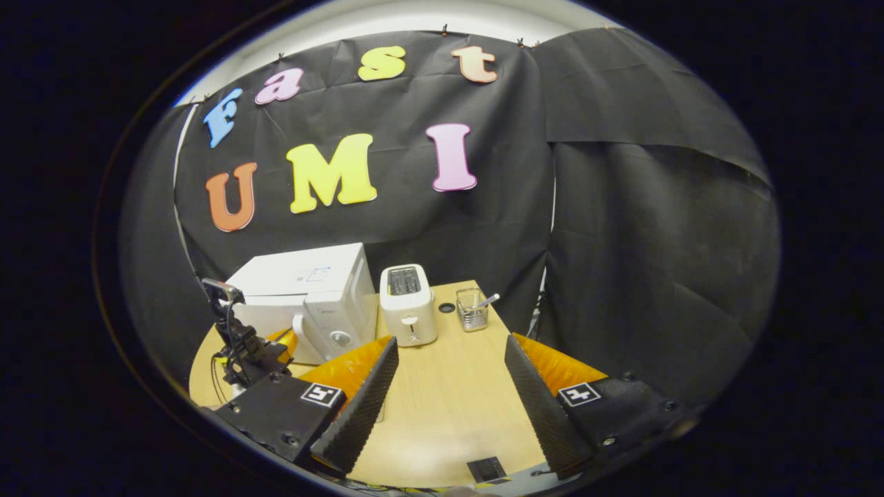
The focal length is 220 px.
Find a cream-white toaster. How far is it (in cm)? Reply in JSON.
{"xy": [408, 304], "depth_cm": 48.2}
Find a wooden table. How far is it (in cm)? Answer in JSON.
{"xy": [449, 401], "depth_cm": 36.7}
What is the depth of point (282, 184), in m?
0.656
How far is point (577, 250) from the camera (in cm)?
77.3
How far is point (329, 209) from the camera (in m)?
0.747
